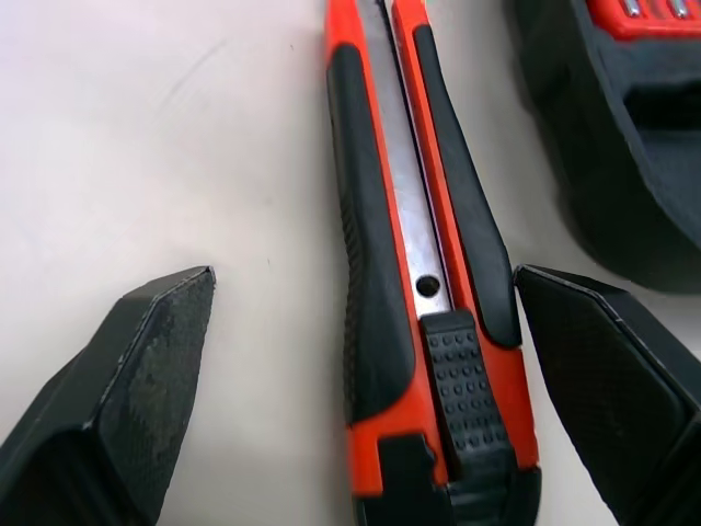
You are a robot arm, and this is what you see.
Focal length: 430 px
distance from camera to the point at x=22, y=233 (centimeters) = 9.8
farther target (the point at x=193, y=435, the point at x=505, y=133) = point at x=505, y=133
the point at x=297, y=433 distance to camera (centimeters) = 9.1
